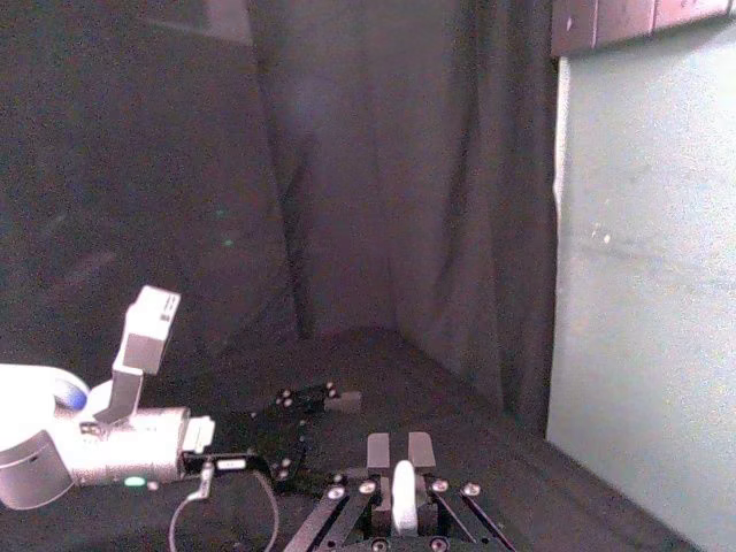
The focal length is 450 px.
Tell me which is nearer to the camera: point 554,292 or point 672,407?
point 672,407

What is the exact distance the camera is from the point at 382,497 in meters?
0.123

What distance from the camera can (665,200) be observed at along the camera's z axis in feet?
2.087

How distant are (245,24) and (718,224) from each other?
0.702 metres

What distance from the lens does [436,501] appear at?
12.4 centimetres

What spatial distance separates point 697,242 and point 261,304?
66.2cm

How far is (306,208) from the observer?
2.517ft

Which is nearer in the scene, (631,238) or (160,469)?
(160,469)

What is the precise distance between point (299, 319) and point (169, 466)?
1.590 feet

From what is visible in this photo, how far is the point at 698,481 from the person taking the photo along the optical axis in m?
0.669

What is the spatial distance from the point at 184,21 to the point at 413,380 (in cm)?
61.2

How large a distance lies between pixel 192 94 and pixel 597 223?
66.3 cm

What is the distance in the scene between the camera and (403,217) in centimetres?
80.5

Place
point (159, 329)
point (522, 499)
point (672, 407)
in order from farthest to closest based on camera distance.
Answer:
point (672, 407) > point (522, 499) > point (159, 329)

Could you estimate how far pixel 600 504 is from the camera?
454 mm

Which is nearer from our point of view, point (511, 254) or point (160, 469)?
point (160, 469)

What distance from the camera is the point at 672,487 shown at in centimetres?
70.7

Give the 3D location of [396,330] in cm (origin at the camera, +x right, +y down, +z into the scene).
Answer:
(5.5, 10.5, 88.1)

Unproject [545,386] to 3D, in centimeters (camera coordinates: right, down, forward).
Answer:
(34.7, 21.5, 87.9)

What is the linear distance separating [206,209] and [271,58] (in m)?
0.251

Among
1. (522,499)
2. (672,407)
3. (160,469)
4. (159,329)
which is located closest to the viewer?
(159,329)

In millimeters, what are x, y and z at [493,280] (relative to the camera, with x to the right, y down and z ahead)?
(234, 6, 841)

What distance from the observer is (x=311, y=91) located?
710 millimetres
